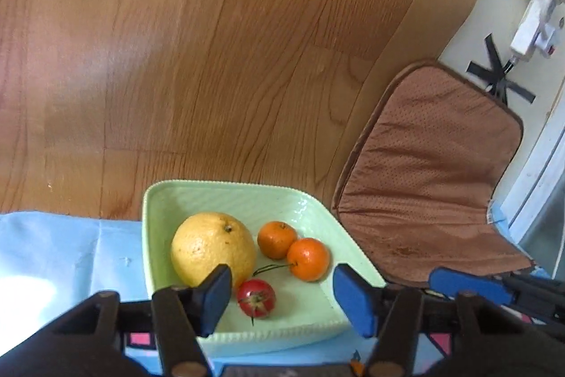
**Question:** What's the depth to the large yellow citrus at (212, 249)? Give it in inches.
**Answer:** 9.0

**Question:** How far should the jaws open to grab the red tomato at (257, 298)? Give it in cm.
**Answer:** 3.1

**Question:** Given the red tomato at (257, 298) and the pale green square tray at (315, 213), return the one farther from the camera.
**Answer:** pale green square tray

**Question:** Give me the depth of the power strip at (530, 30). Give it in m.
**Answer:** 0.347

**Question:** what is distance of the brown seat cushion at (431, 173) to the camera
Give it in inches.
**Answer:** 18.2

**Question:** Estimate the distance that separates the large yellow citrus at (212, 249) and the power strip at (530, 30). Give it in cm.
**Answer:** 50.7

